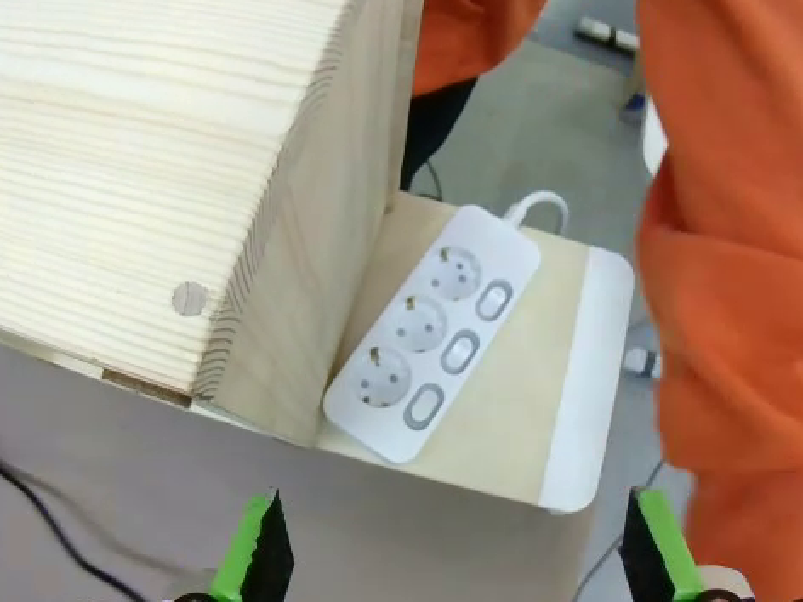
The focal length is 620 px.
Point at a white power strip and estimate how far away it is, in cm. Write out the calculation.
Location: (402, 378)
Edges: (359, 441), (509, 222)
Apparent span = sqrt((509 - 359)^2 + (441 - 222)^2) = 265 px
Real span: about 17.7 cm
Distance = focal length * real span / apparent span = 620 * 17.7 / 265 = 41.4 cm
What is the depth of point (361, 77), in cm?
19.4
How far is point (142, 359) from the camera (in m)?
0.12
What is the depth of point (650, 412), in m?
1.43
